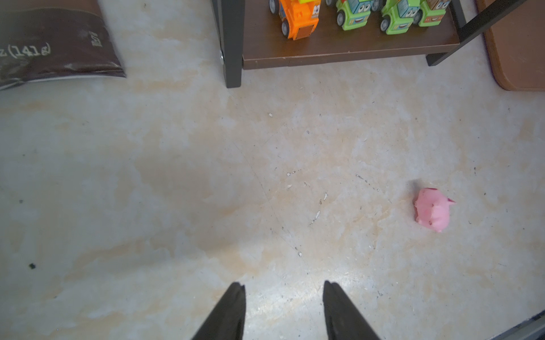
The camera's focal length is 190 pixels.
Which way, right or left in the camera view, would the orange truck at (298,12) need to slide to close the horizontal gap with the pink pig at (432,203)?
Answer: Right.
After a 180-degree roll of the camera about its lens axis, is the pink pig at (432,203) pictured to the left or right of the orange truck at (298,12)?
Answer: Left.
